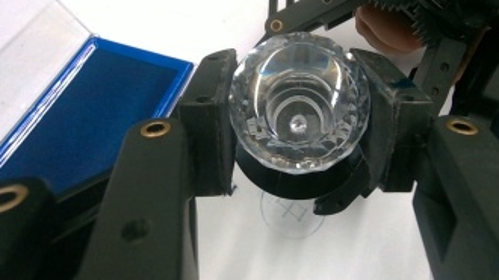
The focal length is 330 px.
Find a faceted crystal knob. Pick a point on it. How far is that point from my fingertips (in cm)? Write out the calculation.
Where the fingertips would meet: pixel (290, 84), depth ≈ 10.8 cm
Faceted crystal knob: pixel (298, 99), depth ≈ 9.5 cm
Forward = object depth − fingertip depth = 9.5 − 10.8 = -1.3 cm
Right of the fingertips ≈ 0.2 cm
Down from the fingertips ≈ 0.5 cm
Total distance = √(forward² + right² + down²) = √((-1.3)² + 0.2² + 0.5²) = 1.4 cm
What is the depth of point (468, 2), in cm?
12.4
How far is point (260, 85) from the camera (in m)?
0.10
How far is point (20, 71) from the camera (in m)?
0.24
